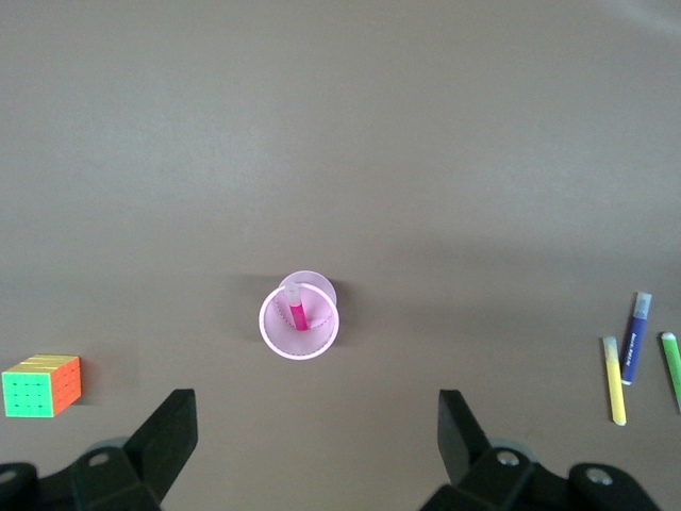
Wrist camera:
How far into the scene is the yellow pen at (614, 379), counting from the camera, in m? 0.566
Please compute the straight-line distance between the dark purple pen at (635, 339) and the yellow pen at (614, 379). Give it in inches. 2.5
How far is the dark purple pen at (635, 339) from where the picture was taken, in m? 0.557
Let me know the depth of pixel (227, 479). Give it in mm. 598
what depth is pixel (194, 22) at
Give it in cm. 51.1
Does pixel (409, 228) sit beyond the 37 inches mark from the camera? No
